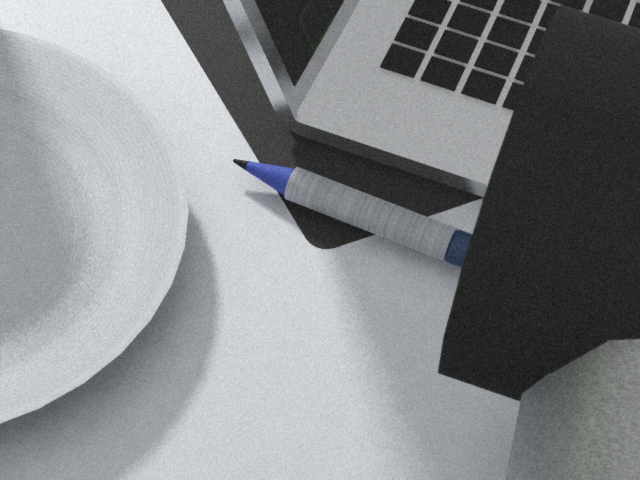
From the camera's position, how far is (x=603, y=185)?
0.293 m

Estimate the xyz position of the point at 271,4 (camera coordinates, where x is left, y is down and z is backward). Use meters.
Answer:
(0.020, -0.098, -0.658)

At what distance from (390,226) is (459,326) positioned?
0.335 m

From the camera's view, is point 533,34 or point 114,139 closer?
point 114,139

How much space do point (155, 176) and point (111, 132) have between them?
0.032m

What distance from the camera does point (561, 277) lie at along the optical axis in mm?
296

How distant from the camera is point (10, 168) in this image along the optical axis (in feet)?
2.156

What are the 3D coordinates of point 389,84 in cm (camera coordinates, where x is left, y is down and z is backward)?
(-3.1, -6.8, -69.3)

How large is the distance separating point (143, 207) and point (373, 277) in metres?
0.097

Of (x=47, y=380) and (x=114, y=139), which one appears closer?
(x=47, y=380)

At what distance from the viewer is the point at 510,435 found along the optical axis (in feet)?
1.957

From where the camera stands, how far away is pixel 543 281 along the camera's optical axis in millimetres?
296

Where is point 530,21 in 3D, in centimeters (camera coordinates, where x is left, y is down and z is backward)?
(-9.7, -10.0, -72.4)

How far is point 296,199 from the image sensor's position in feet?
2.144

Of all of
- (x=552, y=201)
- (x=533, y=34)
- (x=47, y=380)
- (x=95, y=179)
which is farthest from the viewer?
(x=533, y=34)

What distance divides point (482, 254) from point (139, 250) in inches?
13.37

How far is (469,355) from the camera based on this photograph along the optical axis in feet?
1.029

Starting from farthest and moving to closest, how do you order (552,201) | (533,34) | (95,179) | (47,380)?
(533,34), (95,179), (47,380), (552,201)

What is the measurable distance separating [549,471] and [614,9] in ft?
1.544

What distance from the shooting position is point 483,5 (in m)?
0.729

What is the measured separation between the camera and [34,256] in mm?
629

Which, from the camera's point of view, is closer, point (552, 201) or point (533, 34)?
point (552, 201)

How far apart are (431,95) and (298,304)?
4.83 inches
